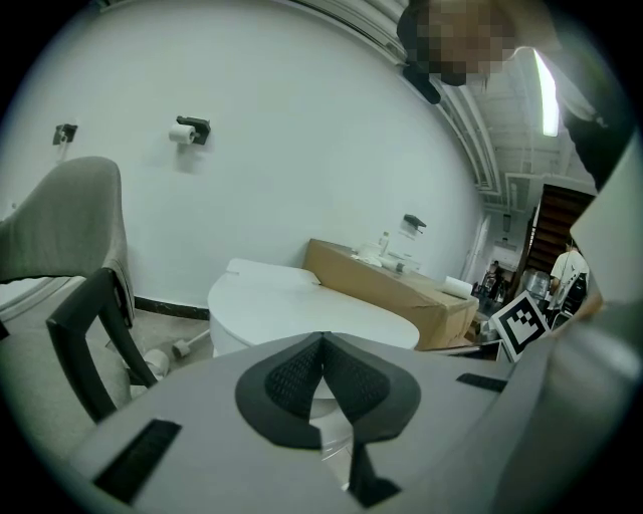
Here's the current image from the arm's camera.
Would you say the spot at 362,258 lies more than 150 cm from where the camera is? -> no
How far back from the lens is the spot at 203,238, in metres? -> It's about 0.697 m away.
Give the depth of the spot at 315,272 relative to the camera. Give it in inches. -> Roughly 30.7 in.
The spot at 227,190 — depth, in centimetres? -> Somewhere near 68.0 cm.
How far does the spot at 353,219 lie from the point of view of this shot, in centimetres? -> Close to 104.3 cm.
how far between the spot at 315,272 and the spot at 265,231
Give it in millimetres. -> It's about 367 mm.
